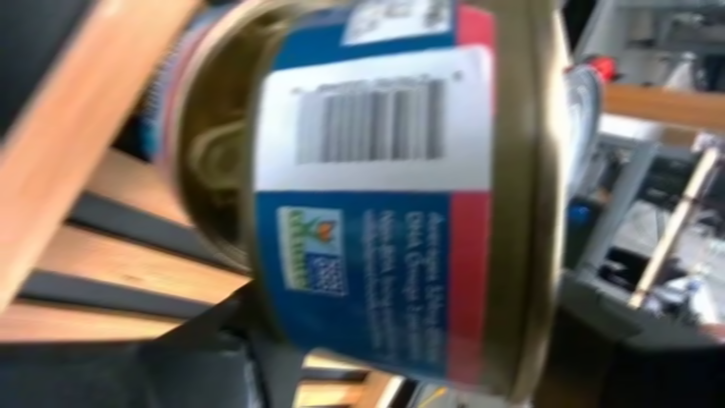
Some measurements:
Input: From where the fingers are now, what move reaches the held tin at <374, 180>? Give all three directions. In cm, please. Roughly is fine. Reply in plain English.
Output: The fingertips will meet the held tin at <374, 180> after a gripper-frame move of 1 centimetre left, 4 centimetres up and 4 centimetres back.
